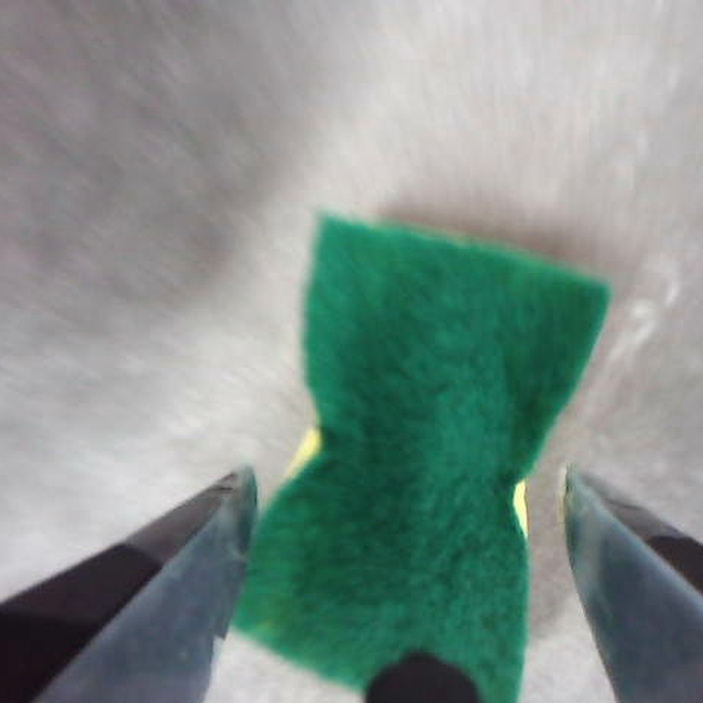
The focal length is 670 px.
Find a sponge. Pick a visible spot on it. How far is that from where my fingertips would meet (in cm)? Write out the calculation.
Where the fingertips would meet: at (410, 483), depth ~ 13.4 cm
Sponge: at (450, 344), depth ~ 14.3 cm
Forward = object depth - fingertip depth = 14.3 - 13.4 = 0.9 cm
Right of the fingertips ~ 0.9 cm
Down from the fingertips ~ -2.8 cm
Total distance = sqrt(forward**2 + right**2 + down**2) = sqrt(0.9**2 + 0.9**2 + (-2.8)**2) = 3.1 cm
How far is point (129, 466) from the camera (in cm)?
18.4
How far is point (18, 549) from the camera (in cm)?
18.6
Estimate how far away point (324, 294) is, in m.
0.149
